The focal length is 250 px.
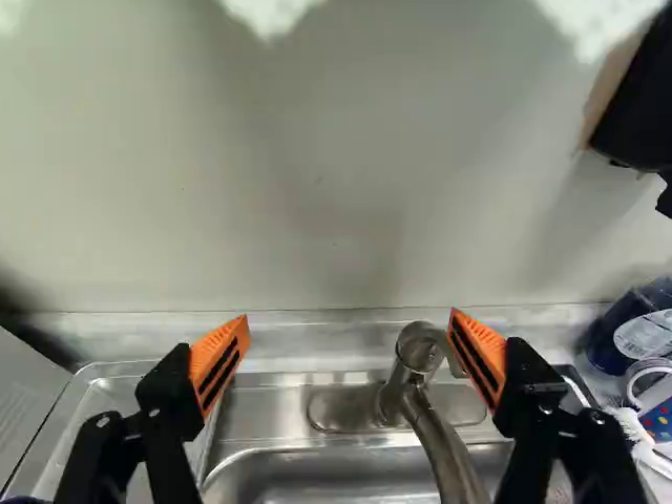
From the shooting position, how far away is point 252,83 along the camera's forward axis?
0.614 ft

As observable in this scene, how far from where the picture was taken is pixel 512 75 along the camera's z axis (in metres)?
0.189

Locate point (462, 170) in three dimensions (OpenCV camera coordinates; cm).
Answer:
(11.2, -8.7, 24.0)

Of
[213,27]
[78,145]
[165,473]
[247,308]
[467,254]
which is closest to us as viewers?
[165,473]

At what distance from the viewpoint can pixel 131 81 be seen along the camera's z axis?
0.182m

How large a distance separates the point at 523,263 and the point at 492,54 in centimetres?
24.8

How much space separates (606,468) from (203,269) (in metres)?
0.362

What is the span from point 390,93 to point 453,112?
55 mm

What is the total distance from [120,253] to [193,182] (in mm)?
150

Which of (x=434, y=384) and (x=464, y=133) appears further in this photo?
(x=434, y=384)

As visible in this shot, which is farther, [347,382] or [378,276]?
[347,382]

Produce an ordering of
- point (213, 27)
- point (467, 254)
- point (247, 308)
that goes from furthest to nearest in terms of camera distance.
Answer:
point (247, 308) > point (467, 254) > point (213, 27)

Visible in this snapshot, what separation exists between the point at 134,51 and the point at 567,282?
0.538 metres

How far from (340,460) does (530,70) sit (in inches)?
17.82

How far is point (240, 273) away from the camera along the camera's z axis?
322 millimetres

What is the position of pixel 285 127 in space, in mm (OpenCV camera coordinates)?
(-50, -112, 209)

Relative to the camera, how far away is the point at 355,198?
10.09 inches

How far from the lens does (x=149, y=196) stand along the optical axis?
0.246 metres

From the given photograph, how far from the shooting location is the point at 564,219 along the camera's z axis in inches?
11.15

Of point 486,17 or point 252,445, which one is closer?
point 486,17

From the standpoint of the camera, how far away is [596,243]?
0.310 meters

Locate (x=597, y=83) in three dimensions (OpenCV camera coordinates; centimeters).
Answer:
(20.3, -14.3, 19.3)

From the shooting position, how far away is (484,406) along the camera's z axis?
14.42 inches
